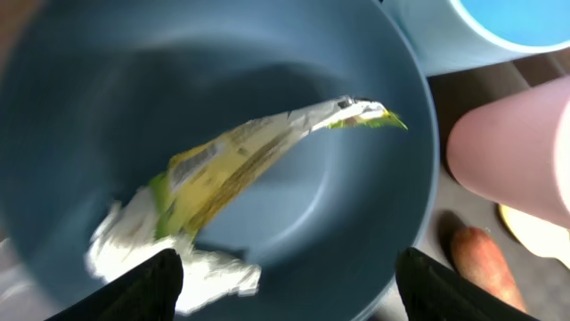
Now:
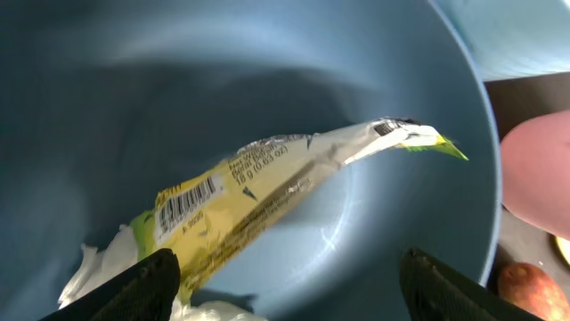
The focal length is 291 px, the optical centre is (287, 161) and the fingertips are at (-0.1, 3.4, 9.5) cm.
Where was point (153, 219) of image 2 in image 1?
[167, 174]
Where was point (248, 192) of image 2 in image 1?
[241, 151]
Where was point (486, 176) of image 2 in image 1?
[426, 146]
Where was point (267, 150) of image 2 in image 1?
[258, 122]
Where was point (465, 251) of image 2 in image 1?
[410, 214]
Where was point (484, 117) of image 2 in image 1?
[423, 97]
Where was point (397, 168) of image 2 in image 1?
[363, 144]
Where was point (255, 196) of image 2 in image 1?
[245, 154]
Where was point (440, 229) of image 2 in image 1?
[394, 192]
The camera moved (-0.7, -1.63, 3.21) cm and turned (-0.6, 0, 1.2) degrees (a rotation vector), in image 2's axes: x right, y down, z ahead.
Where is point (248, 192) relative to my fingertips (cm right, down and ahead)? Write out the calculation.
In image 1: (241, 151)
Lens distortion: small
With the camera's turn undone = (241, 151) rotated by (0.6, 0, -1.2) degrees = (241, 149)
Parallax in y = 149 - 192 = -43 px
Pixels from centre = 149 - 161 = -12 px
Depth = (focal length · move down - pixels from centre · move ahead) / parallax = (291 · (-1.63) - (-12) · 3.21) / (-43) = (-474.33 - (-38.52)) / (-43) = -435.81 / (-43) = 10.1 cm
Right of the camera = (x - centre x) · depth / focal length = (248 - 287) · 10.1 / 291 = -1.4 cm
Down from the camera = (y - centre y) · depth / focal length = (192 - 161) · 10.1 / 291 = 1.1 cm
From the fingertips = (right, down, depth) - fingertips = (-1.4, 1.1, 10.1) - (-0.1, 3.4, 9.5) = (-1.3, -2.3, 0.6) cm
Between the fingers? no
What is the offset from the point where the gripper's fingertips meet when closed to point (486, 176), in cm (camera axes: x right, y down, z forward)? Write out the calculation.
In image 1: (426, 146)
Lens distortion: small
With the camera's turn undone = (426, 146) rotated by (0.6, 0, -1.2) degrees = (426, 140)
Parallax in x = 426 - 486 = -60 px
Pixels from centre = 426 - 287 = 139 px
Depth = (focal length · move right - pixels from centre · move ahead) / parallax = (291 · (-0.7) - 139 · 3.21) / (-60) = (-203.7 - 446.19) / (-60) = -649.89 / (-60) = 10.8 cm
Right of the camera = (x - centre x) · depth / focal length = (486 - 287) · 10.8 / 291 = 7.4 cm
Down from the camera = (y - centre y) · depth / focal length = (176 - 161) · 10.8 / 291 = 0.6 cm
From the fingertips = (right, down, depth) - fingertips = (7.4, 0.6, 10.8) - (-0.1, 3.4, 9.5) = (7.5, -2.8, 1.3) cm
Between the fingers? no
